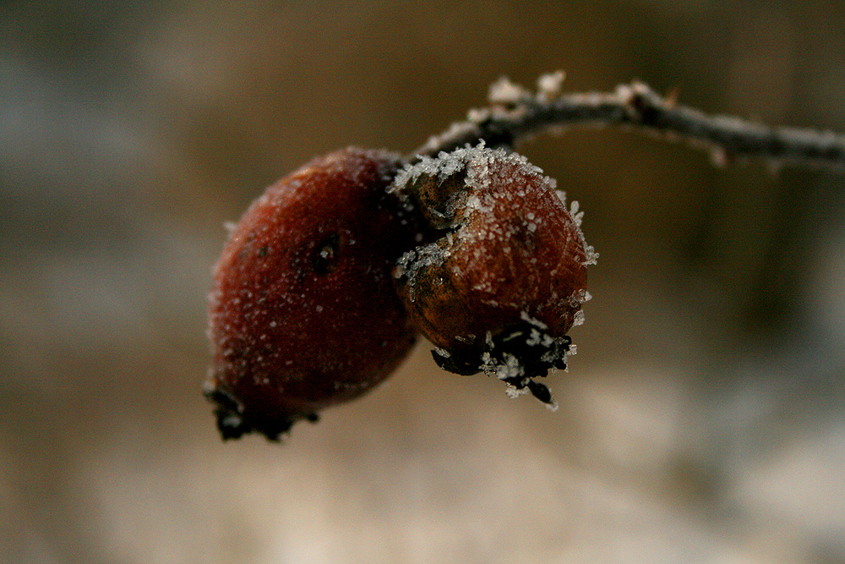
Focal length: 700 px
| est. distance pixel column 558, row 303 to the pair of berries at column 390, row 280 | 1 cm |
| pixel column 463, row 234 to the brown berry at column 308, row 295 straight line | 1 cm |
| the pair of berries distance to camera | 4 cm |
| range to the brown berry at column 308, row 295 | 4 cm |
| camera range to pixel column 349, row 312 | 4 cm |
